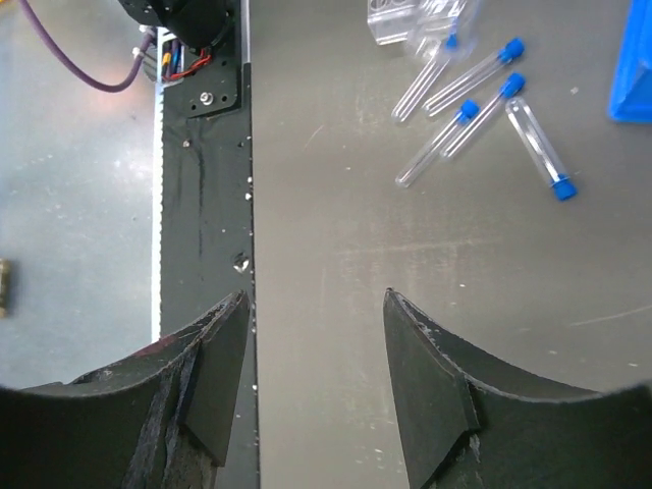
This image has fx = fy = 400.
Operator: remaining TCP advance to the blue cap at 514,48?
Robot: About 0.236 meters
Operator: Looking at the image, how far left or right of the fingertips is the test tube at 524,121?
Robot: 0.159 meters right
Operator: Please report the distance between the lens and the test tube at 524,121.
Robot: About 0.309 meters
